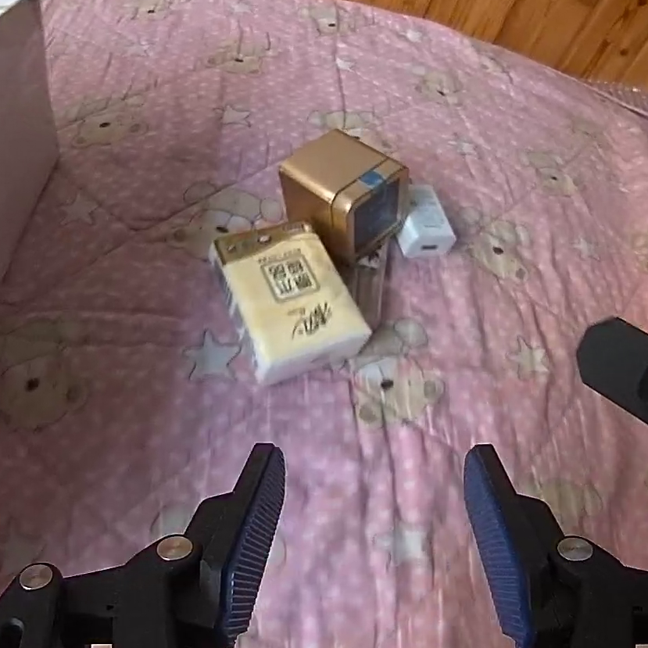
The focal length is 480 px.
**Question:** Moving the white charger toward the cream packet: is that a move to the left or to the right in this view? Format: JSON
**Answer:** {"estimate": "left"}

**Question:** Is the 3 cm finger gap too small to fit the gold cube box near (347, 197)? Format: JSON
**Answer:** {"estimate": true}

**Question:** Starting at the gold cube box near (347, 197) in the picture, would you move down or up to reach the cream packet? Format: JSON
**Answer:** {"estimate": "down"}

